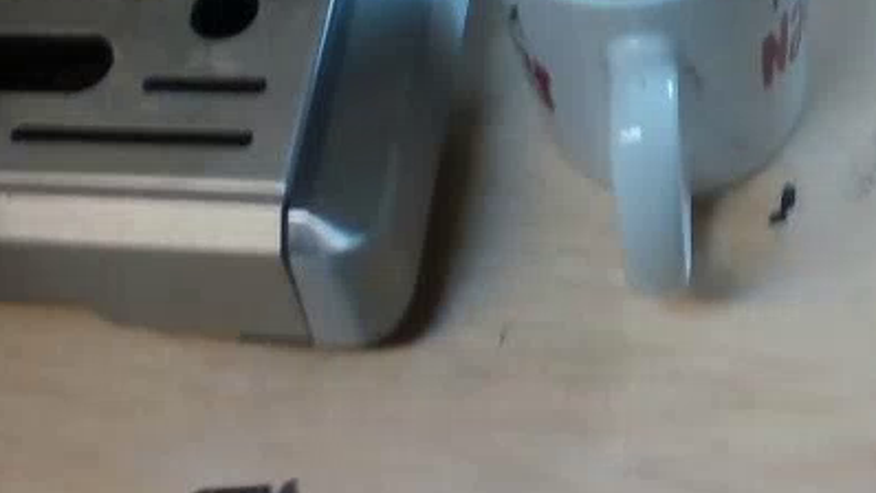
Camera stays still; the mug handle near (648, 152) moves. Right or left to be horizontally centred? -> left
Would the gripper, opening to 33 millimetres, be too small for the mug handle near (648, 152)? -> no
